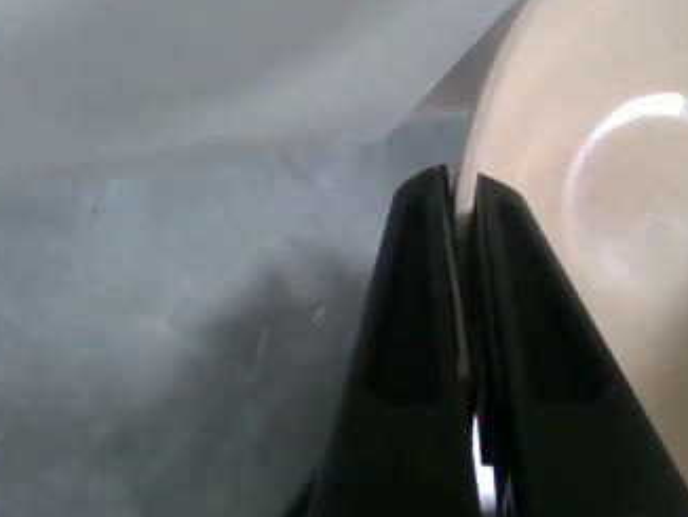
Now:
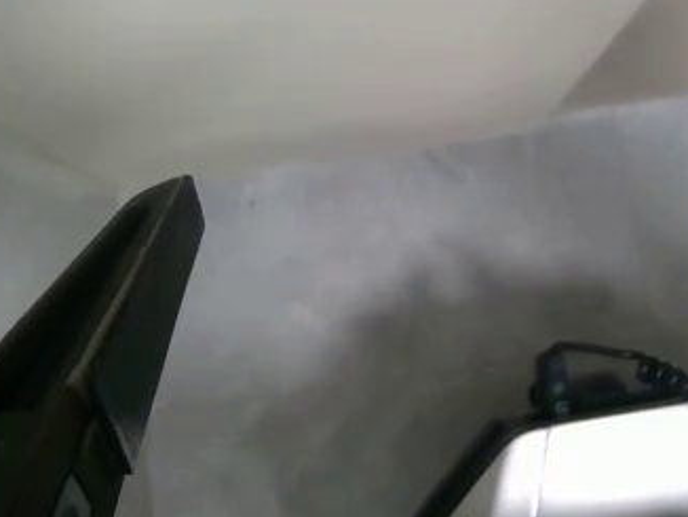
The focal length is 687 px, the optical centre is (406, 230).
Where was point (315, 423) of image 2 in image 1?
[171, 434]
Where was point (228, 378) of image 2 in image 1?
[75, 396]
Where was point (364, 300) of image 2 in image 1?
[218, 308]
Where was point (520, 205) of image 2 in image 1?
[372, 207]
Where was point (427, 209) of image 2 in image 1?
[280, 214]
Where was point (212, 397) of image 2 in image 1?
[57, 417]
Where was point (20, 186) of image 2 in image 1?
out of view
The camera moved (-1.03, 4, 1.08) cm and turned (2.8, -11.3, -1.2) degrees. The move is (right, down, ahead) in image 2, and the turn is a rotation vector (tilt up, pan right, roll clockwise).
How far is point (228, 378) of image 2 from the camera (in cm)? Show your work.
Same point in image 1: (75, 396)
Lens distortion: small
Corrected for the turn = (75, 396) rotated by (-2.8, 11.3, 1.2) degrees = (223, 414)
Disparity in y = 414 - 378 = 36 px
Pixels from centre = 414 - 230 = 184 px
Depth = (focal length * move down - pixels from centre * move ahead) / disparity = (687 * 4 - 184 * 1.08) / 36 = (2748 - 198.72) / 36 = 2549.28 / 36 = 70.8 cm
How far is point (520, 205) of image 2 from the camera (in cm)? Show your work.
Same point in image 1: (372, 207)
Lens distortion: small
Corrected for the turn = (372, 207) rotated by (-2.8, 11.3, 1.2) degrees = (508, 241)
Disparity in y = 241 - 205 = 36 px
Pixels from centre = 241 - 230 = 11 px
Depth = (focal length * move down - pixels from centre * move ahead) / disparity = (687 * 4 - 11 * 1.08) / 36 = (2748 - 11.88) / 36 = 2736.12 / 36 = 76.0 cm
